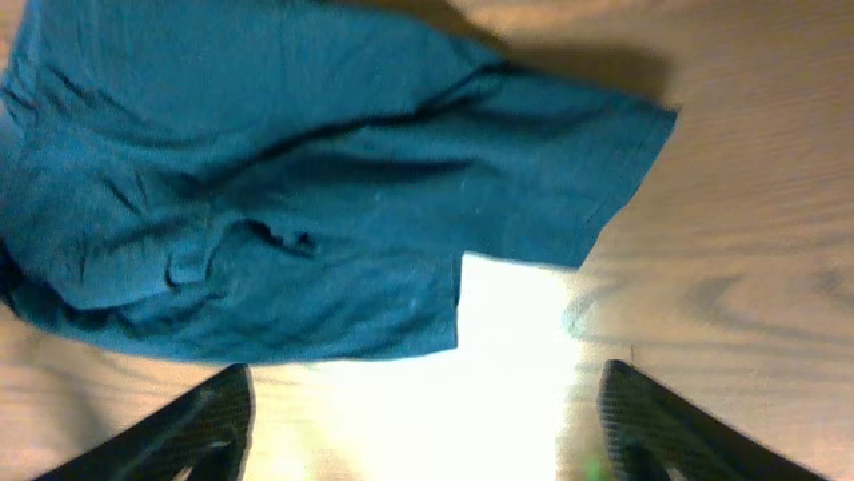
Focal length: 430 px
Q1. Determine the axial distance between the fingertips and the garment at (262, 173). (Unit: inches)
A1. 8.7 inches

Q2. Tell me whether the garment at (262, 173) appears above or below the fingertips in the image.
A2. above

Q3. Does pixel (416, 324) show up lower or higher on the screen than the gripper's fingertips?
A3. higher

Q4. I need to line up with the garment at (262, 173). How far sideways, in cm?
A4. 11.4 centimetres left

